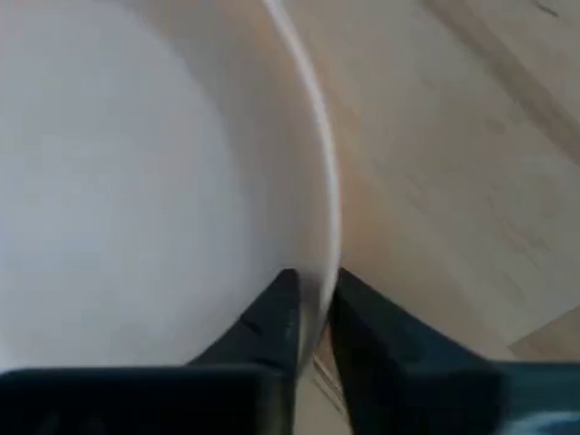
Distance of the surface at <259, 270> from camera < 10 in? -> Yes
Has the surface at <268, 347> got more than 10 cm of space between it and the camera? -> No
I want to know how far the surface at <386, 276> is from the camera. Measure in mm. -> Approx. 107 mm
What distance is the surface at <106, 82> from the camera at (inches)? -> Approx. 4.9 in
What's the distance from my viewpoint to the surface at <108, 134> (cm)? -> Approx. 12.8 cm
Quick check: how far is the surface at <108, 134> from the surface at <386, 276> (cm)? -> Approx. 9.9 cm
